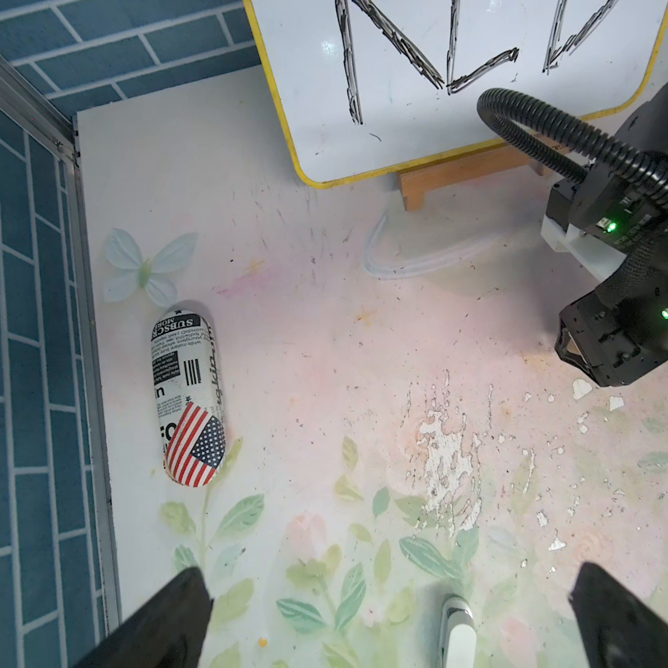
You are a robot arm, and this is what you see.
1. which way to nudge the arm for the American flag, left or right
left
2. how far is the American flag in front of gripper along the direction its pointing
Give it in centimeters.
21.0 cm
